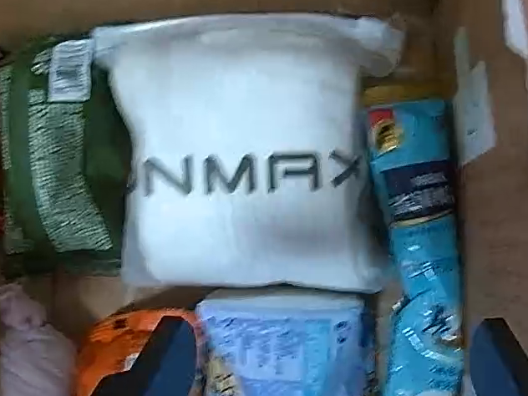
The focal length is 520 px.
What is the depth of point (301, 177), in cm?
17.2
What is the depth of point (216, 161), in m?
0.171
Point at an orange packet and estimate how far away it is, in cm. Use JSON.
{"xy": [113, 344], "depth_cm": 20.5}
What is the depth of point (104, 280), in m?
0.232
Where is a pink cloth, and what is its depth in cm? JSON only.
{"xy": [31, 362], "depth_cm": 19.5}
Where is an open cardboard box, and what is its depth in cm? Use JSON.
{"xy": [501, 144], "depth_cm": 14.7}
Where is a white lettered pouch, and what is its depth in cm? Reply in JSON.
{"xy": [242, 152], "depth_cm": 17.1}
